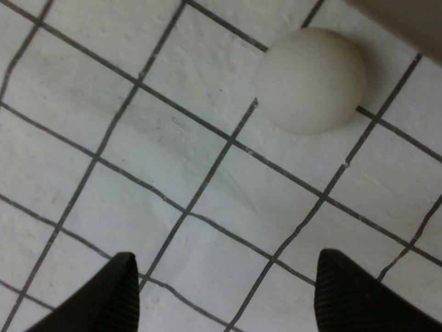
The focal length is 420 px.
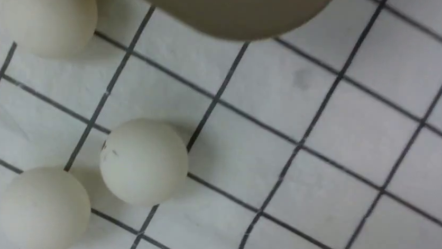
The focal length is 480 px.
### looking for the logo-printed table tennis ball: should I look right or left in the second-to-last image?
right

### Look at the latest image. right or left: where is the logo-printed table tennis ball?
left

